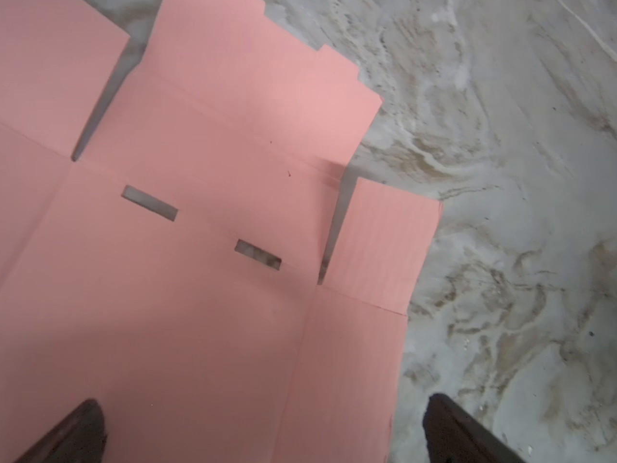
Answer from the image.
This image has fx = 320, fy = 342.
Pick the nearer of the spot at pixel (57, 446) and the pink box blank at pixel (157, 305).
That would be the spot at pixel (57, 446).
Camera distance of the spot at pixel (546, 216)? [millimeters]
Close to 236 millimeters.
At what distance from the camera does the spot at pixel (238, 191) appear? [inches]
Maybe 5.1 inches.
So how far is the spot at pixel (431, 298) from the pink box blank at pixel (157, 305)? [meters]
Around 0.129 meters, point to point.
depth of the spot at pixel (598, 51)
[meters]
It's 0.343 meters away.
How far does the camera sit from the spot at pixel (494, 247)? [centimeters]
20.3 centimeters from the camera.
